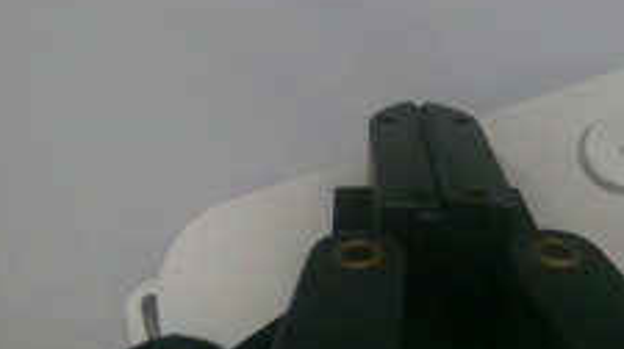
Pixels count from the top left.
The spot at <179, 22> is 0.0 cm above the tabletop.
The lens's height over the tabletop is 13.5 cm.
